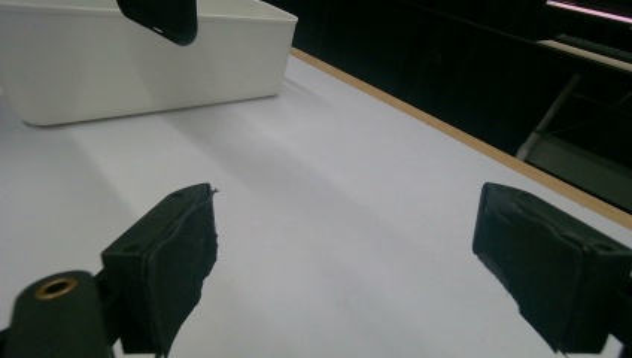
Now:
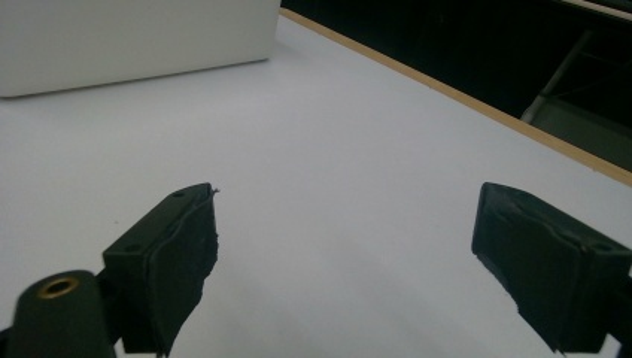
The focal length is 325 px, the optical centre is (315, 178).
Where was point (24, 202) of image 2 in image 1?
[56, 220]
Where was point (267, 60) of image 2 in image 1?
[276, 96]
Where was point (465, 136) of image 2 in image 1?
[460, 171]
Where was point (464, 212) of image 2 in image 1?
[459, 242]
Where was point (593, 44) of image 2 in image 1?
[583, 86]
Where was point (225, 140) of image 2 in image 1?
[237, 169]
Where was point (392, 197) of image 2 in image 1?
[392, 226]
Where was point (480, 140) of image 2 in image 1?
[474, 175]
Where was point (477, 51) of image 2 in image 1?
[473, 89]
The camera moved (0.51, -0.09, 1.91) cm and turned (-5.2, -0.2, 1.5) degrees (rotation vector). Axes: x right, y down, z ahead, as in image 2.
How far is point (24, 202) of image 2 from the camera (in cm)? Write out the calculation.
Match in image 1: (56, 220)
Lens distortion: small
Without the rotation = (56, 220) rotated by (5.2, 0.2, -1.5) degrees = (61, 197)
Shift in x = 61 - 24 = 37 px
Pixels from centre = 61 - 315 = -254 px
Depth = (focal length * move right - pixels from centre * move ahead) / shift = (325 * 0.51 - (-254) * 1.91) / 37 = (165.75 - (-485.14)) / 37 = 650.89 / 37 = 17.6 cm
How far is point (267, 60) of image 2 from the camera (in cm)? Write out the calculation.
Match in image 1: (276, 96)
Lens distortion: small
Without the rotation = (276, 96) rotated by (5.2, 0.2, -1.5) degrees = (274, 65)
Shift in x = 274 - 267 = 7 px, too small to triangulate
Depth ≈ 39.0 cm
